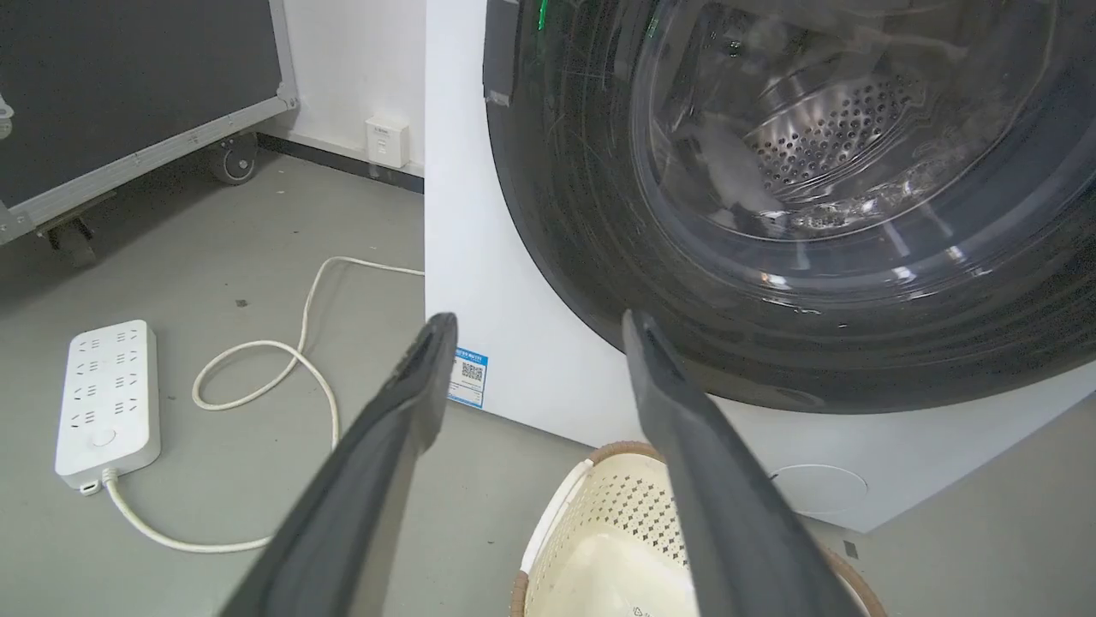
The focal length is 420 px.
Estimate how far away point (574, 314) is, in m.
0.383
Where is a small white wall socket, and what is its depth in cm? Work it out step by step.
Pixel: (387, 141)
Endpoints: (387, 117), (387, 167)
Span in pixels = 167 - 117 = 50 px
Actual span ~ 11.5 cm
Distance = focal length * actual span / span in pixels = 420 * 11.5 / 50 = 96.6 cm
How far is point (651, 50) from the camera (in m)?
0.281
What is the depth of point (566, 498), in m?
0.386
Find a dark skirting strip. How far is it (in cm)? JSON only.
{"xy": [342, 164], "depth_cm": 108.1}
